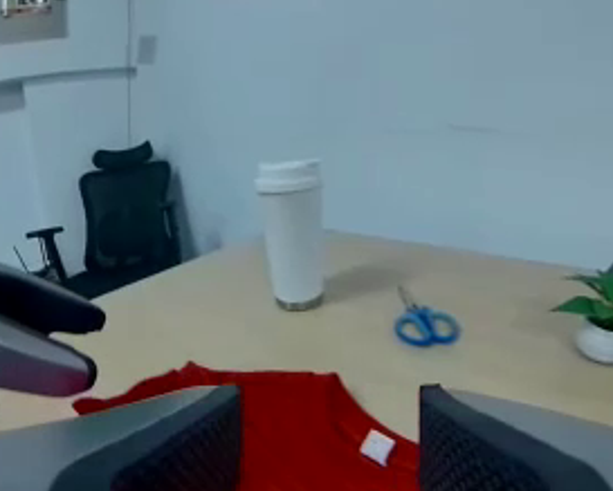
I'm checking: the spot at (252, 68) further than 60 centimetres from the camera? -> Yes
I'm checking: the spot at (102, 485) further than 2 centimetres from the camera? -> Yes
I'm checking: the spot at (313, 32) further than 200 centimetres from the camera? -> No
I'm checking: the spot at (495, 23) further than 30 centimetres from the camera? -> Yes
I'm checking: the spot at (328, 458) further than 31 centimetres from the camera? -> No
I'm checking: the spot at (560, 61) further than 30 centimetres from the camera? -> Yes
